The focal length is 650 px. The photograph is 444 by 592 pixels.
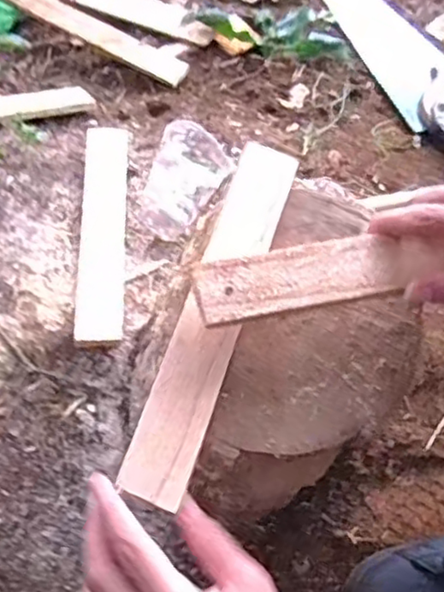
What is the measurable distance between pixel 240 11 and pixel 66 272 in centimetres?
50.1

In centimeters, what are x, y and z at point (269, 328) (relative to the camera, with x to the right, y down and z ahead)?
(3.1, 2.2, 41.8)

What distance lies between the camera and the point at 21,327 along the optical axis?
0.555 meters

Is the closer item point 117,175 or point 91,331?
point 91,331

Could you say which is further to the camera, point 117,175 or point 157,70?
point 157,70

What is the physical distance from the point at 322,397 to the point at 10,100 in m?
0.515

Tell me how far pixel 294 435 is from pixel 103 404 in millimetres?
203

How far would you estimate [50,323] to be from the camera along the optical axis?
556mm

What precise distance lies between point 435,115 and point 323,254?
1.518 feet

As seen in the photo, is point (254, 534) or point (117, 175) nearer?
point (254, 534)

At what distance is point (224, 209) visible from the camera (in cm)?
43.9

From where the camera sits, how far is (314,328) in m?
0.425

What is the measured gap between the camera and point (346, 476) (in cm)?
52.1

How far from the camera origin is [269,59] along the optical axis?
817 mm

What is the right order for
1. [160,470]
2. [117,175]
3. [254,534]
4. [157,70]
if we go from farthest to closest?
[157,70], [117,175], [254,534], [160,470]

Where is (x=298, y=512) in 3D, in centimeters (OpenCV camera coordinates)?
(6.2, 17.5, 51.1)

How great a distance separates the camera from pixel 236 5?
35.80 inches

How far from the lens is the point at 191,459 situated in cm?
36.8

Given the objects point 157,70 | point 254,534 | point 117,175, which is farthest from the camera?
point 157,70

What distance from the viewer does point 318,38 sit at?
838 mm

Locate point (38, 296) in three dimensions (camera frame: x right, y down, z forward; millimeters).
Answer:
(-159, 2, 567)

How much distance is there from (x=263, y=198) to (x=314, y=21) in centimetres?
53.7

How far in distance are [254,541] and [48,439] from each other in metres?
0.188
